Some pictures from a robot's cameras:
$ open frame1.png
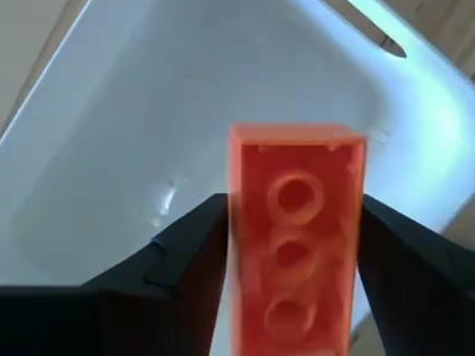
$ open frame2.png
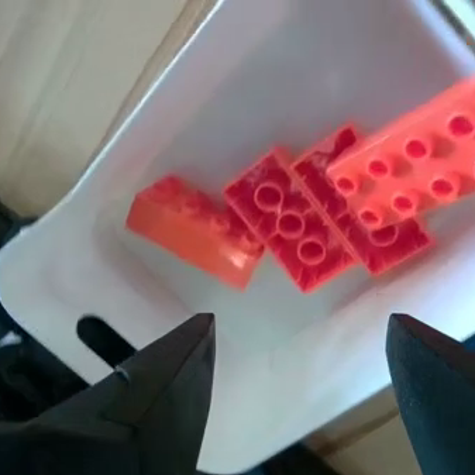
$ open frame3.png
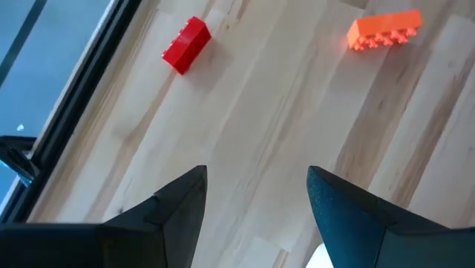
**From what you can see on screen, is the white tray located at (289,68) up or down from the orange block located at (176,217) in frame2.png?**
up

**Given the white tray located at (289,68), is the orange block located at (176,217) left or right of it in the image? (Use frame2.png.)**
left

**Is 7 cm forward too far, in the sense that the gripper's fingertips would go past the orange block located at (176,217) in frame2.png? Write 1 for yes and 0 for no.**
0

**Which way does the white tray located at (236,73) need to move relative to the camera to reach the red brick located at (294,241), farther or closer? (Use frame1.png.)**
closer

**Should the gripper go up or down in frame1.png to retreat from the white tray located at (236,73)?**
down

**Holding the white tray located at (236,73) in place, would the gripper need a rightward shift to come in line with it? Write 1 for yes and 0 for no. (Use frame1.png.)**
0

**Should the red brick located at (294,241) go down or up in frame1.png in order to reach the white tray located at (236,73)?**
up

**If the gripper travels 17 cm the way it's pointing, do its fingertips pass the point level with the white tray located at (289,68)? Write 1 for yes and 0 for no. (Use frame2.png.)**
1

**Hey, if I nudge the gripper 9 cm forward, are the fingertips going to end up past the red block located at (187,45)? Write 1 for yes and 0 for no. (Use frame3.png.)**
0

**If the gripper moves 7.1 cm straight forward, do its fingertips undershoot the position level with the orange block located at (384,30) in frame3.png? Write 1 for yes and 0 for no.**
1

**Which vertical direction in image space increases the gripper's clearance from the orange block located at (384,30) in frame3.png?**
down

